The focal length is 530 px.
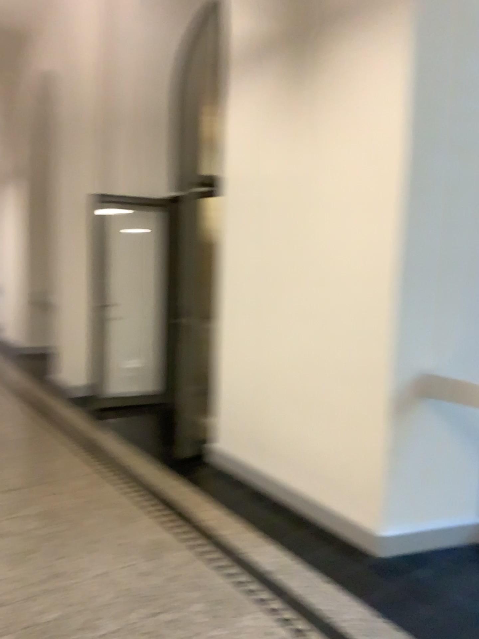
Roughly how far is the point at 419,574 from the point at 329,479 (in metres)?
0.66

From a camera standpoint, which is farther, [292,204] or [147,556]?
[292,204]

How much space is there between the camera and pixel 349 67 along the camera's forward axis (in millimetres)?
2814

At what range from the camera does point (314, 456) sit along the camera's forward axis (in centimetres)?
311

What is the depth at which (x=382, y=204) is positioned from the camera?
2682mm

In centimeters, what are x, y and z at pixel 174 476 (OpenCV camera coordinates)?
(-46, 111, 372)

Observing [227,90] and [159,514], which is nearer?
[159,514]

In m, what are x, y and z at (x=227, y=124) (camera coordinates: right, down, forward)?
(-0.09, -1.34, 3.72)

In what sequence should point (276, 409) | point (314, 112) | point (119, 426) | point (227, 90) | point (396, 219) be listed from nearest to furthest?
point (396, 219)
point (314, 112)
point (276, 409)
point (227, 90)
point (119, 426)

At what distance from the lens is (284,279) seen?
10.8 feet

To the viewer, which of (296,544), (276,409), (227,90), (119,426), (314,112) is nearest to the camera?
(296,544)

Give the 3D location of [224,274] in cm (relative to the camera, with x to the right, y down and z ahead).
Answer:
(-11, -31, 383)

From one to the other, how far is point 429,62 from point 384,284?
1056 millimetres

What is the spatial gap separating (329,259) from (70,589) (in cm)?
207

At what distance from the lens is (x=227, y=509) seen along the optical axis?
3215 mm

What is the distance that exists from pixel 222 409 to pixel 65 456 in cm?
123

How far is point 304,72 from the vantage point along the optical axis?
308 centimetres

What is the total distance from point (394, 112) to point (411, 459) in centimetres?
177

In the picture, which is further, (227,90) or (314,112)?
(227,90)

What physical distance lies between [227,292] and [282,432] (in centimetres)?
107

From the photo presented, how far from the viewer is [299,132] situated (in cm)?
313

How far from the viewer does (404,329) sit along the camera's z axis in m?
2.65

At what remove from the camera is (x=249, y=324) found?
3602 mm
